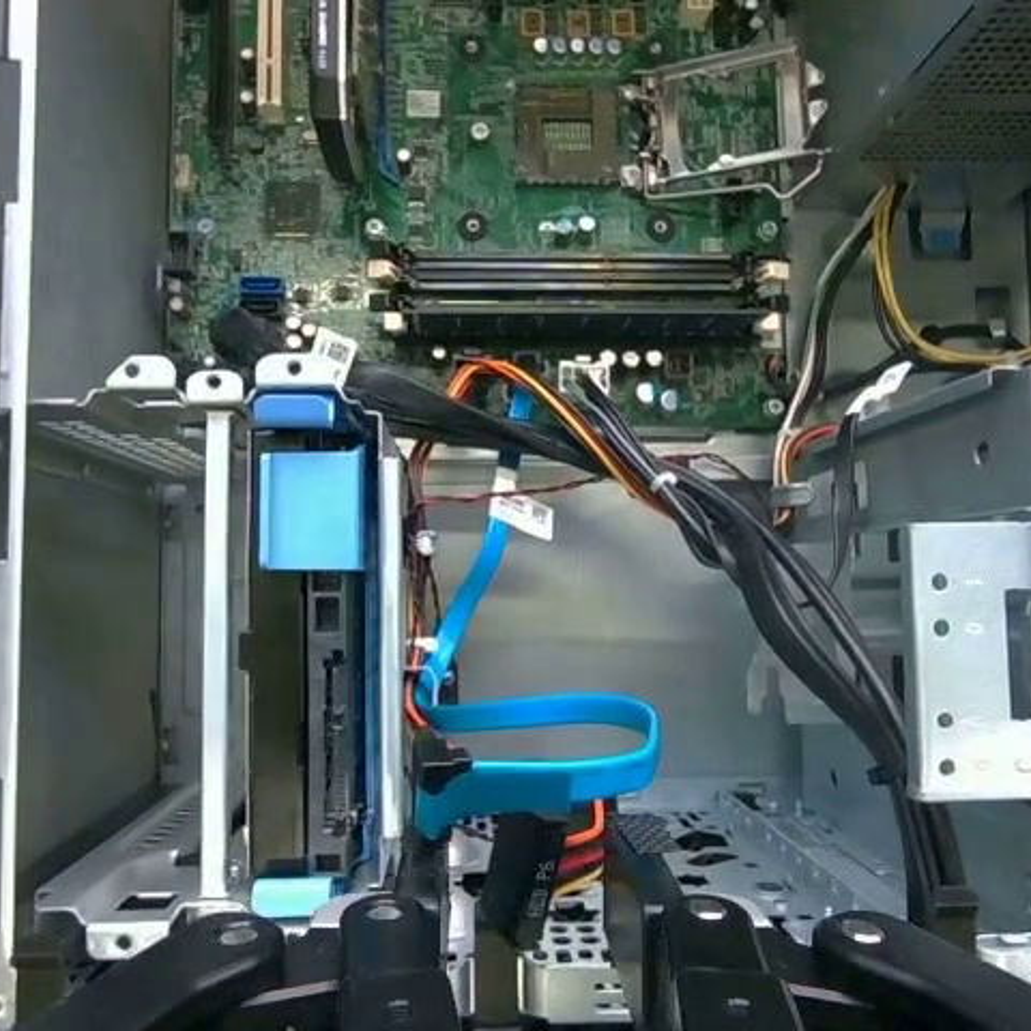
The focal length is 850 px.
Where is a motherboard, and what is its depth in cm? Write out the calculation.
Location: (434, 181)
Opposite edges: (171, 194), (785, 217)
Apparent size = √((785 − 171)² + (217 − 194)²) = 614 px
True size ≈ 24.5 cm
Distance = focal length × true size / apparent size = 850 × 24.5 / 614 = 33.9 cm
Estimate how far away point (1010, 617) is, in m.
0.187
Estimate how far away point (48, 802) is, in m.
0.229
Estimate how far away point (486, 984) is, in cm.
17.0
